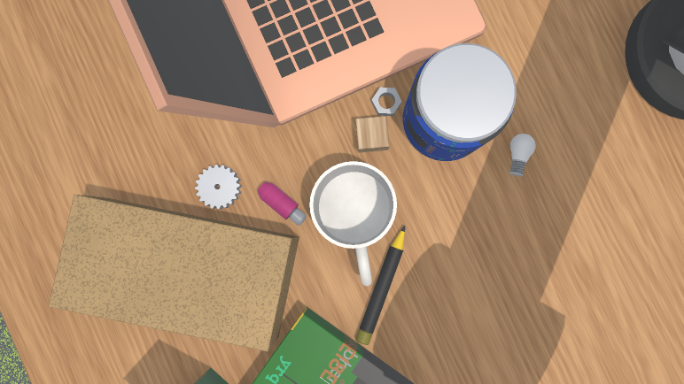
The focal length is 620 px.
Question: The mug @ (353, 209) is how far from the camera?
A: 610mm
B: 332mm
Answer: A

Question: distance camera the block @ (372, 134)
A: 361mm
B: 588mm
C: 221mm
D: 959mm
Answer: B

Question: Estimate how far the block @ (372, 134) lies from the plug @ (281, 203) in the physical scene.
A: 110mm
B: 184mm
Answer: A

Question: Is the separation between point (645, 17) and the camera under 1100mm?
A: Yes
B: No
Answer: A

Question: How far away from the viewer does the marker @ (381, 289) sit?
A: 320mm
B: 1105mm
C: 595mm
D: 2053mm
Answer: C

